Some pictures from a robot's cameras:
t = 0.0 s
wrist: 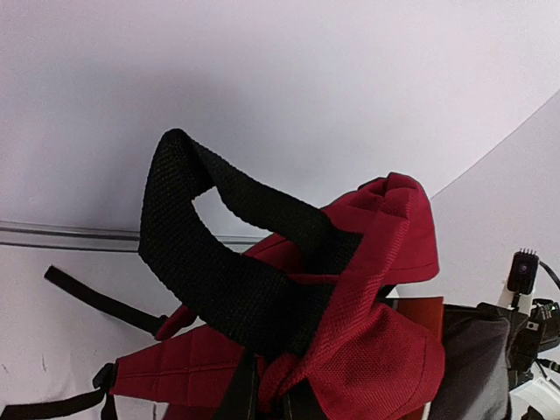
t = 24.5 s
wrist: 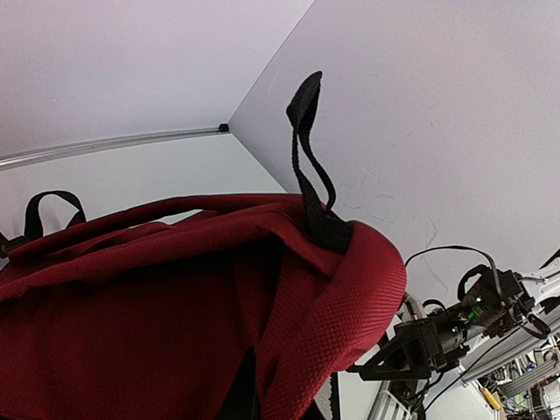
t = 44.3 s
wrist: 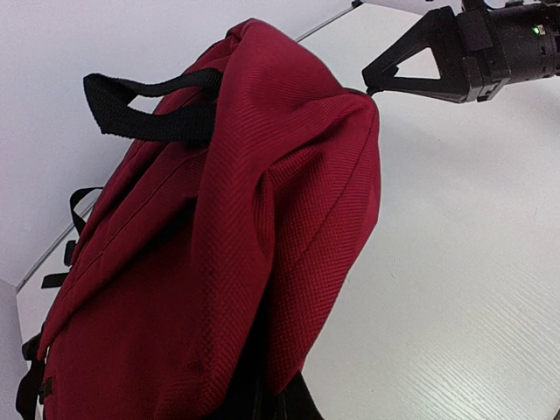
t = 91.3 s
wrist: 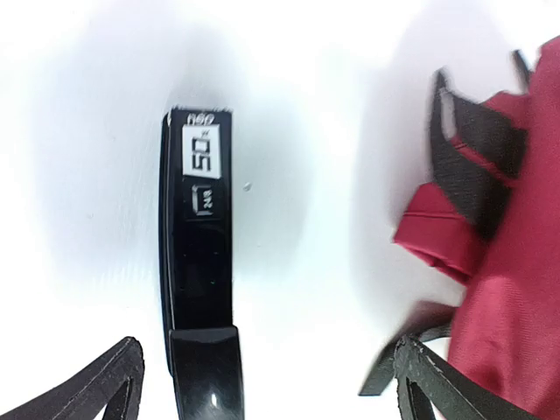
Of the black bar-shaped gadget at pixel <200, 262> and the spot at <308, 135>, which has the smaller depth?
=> the black bar-shaped gadget at pixel <200, 262>
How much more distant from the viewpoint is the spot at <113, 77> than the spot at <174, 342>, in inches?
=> approximately 1.0 inches
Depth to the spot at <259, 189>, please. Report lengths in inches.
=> approximately 6.0 inches
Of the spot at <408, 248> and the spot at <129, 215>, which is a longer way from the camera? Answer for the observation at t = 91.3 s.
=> the spot at <408, 248>
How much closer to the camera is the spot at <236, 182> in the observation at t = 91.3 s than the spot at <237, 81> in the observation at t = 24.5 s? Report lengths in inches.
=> 23.3 inches
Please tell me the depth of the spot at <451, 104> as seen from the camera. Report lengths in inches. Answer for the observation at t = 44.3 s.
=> approximately 15.1 inches
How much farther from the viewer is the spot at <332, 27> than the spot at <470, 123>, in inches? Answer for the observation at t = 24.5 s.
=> approximately 3.9 inches
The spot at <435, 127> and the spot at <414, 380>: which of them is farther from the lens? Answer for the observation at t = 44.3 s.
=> the spot at <435, 127>
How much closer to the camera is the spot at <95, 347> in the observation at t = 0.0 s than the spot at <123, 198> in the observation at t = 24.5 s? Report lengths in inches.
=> 4.2 inches
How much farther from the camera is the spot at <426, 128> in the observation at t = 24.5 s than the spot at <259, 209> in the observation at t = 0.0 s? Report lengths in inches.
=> 19.8 inches
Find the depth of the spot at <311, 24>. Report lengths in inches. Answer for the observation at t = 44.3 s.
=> approximately 25.5 inches
